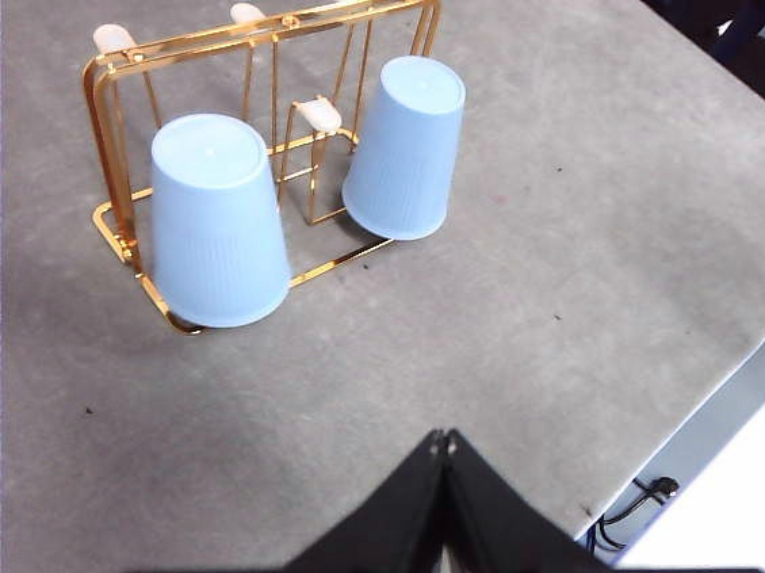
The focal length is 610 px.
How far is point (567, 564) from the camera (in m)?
0.08
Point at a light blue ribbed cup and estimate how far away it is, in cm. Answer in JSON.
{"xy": [221, 260], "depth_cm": 34.7}
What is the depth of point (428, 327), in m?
0.48
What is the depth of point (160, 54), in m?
0.32
